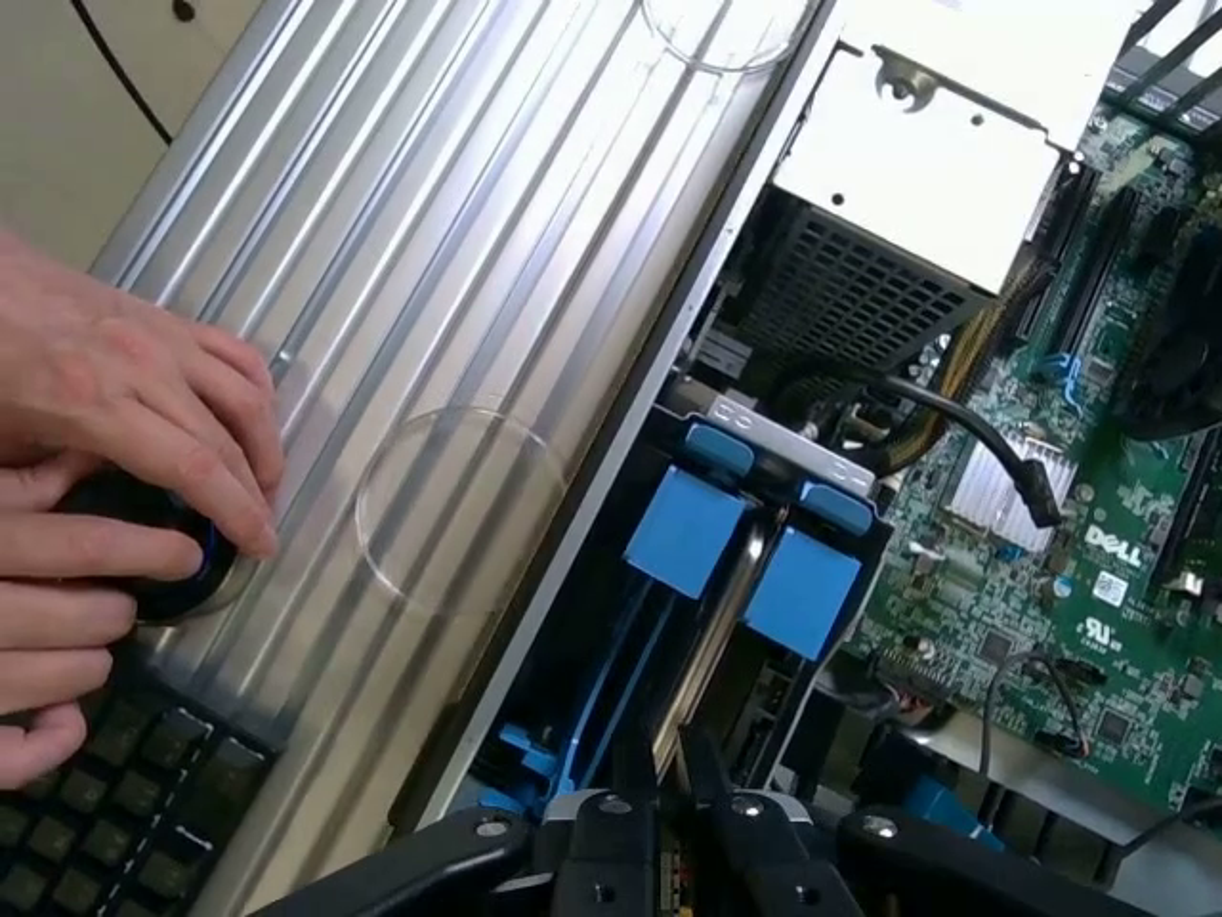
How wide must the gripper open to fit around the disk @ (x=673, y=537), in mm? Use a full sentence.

The breadth of the disk @ (x=673, y=537) is about 21 mm.

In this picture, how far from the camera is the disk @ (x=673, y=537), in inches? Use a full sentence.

The estimated depth of the disk @ (x=673, y=537) from the camera is 7.1 in.

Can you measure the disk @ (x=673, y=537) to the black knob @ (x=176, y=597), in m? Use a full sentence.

distance from the disk @ (x=673, y=537) to the black knob @ (x=176, y=597) is roughly 0.230 m

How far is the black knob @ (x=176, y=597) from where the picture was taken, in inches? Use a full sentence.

The black knob @ (x=176, y=597) appears at a camera distance of 11.9 in.

